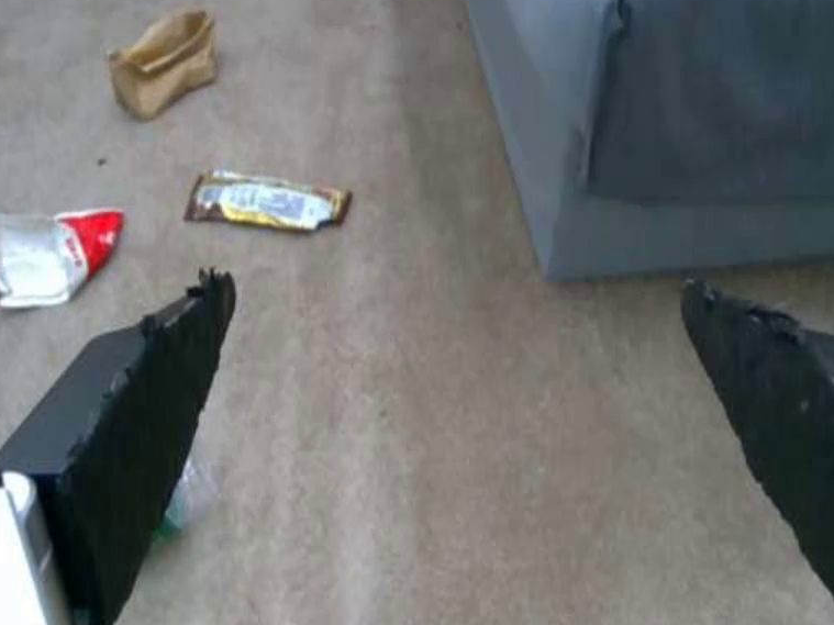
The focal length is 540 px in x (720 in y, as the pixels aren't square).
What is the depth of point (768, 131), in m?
0.44
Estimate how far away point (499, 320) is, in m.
0.59
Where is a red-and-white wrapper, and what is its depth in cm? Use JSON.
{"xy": [33, 256], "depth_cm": 60.8}
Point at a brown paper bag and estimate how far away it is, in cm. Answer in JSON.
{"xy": [169, 62], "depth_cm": 82.1}
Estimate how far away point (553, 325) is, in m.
0.58
